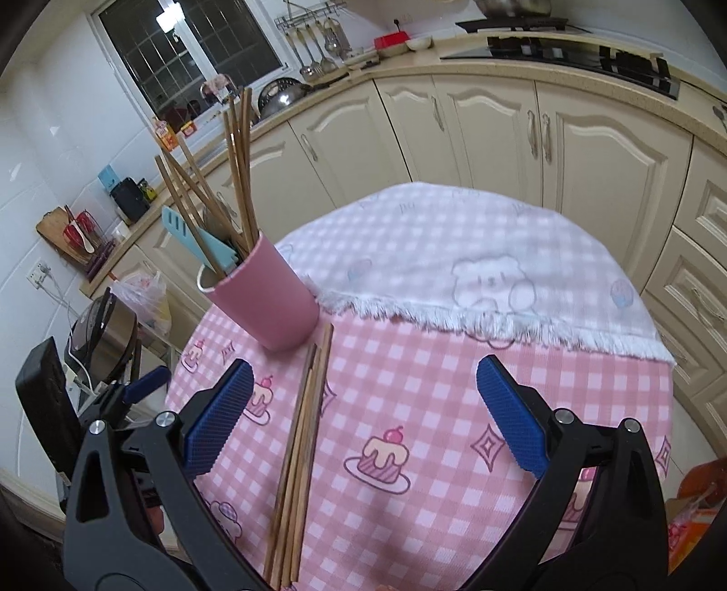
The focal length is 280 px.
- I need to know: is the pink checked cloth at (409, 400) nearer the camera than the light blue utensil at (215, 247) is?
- Yes
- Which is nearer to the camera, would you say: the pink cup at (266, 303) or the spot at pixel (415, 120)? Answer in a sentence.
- It's the pink cup at (266, 303).
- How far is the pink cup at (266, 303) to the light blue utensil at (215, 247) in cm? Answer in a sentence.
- I get 8.2 cm.
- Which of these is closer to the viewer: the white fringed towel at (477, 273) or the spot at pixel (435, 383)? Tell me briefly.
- Closer: the spot at pixel (435, 383)
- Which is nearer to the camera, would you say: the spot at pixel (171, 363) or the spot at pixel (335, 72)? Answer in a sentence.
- The spot at pixel (171, 363) sits closer.
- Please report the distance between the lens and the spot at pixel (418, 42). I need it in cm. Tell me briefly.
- Around 114.4 cm.
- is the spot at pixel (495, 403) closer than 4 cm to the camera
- No
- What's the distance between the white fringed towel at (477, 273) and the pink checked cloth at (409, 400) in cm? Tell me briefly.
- Roughly 13.0 cm in a straight line.
